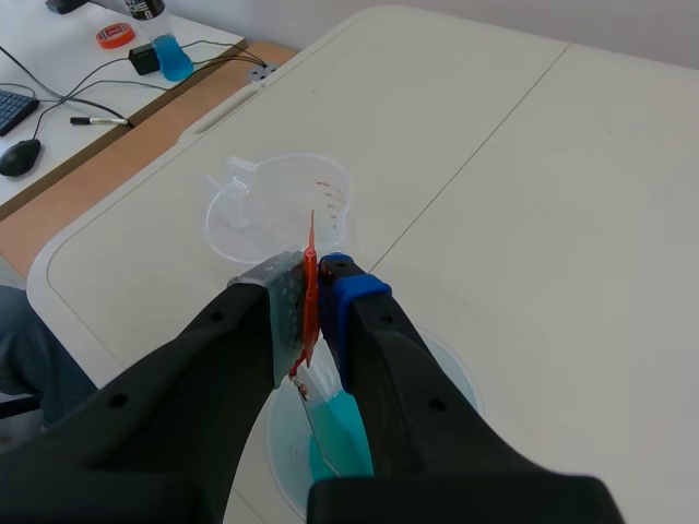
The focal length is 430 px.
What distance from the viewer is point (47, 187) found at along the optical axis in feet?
2.68

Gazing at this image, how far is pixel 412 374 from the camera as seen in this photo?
0.07 metres

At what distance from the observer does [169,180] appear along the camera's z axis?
0.42m

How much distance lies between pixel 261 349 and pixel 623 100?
44.5cm

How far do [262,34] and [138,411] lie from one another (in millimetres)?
1120

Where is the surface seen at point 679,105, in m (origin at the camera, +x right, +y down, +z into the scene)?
(0.299, -0.143, 0.389)

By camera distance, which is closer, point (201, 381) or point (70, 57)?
point (201, 381)

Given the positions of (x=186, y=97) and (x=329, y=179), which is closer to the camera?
(x=329, y=179)

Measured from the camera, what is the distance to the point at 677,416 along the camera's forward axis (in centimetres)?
24.5

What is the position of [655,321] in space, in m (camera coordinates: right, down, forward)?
(0.198, 0.041, 0.279)

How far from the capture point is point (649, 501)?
0.733ft

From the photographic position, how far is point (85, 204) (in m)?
0.77

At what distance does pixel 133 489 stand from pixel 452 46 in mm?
544

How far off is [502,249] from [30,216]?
831 mm

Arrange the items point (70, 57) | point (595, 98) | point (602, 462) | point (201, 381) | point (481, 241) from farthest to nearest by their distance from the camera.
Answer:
point (70, 57), point (595, 98), point (481, 241), point (602, 462), point (201, 381)

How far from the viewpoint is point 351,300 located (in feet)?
0.33

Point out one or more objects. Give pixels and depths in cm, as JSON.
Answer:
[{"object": "mouse", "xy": [20, 155], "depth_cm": 82.9}]

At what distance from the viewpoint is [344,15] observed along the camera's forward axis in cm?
81.5
